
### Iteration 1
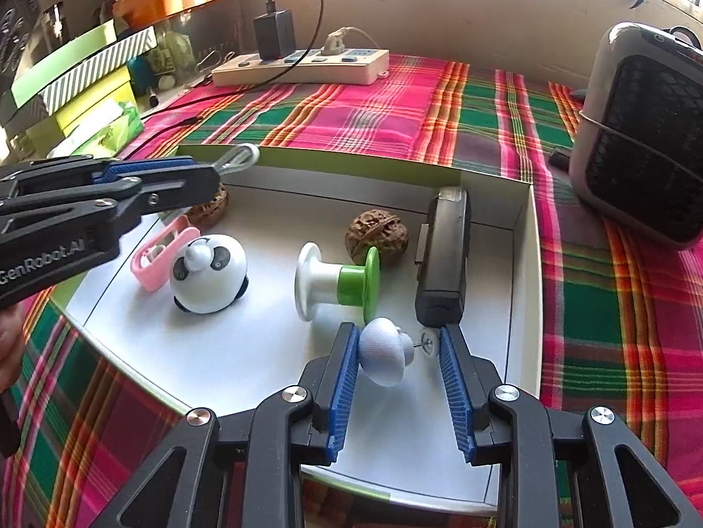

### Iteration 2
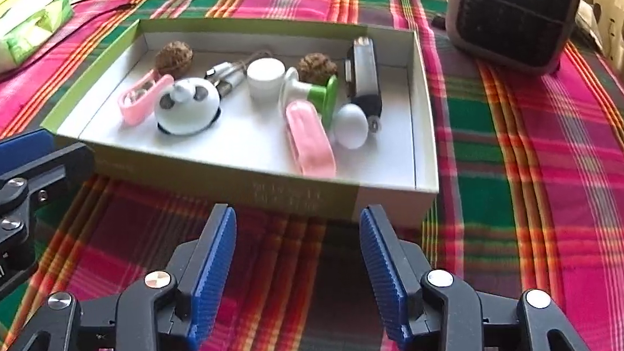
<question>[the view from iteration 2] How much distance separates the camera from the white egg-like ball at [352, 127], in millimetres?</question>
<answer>About 195 mm.</answer>
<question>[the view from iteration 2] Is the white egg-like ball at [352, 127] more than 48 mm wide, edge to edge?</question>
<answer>nope</answer>
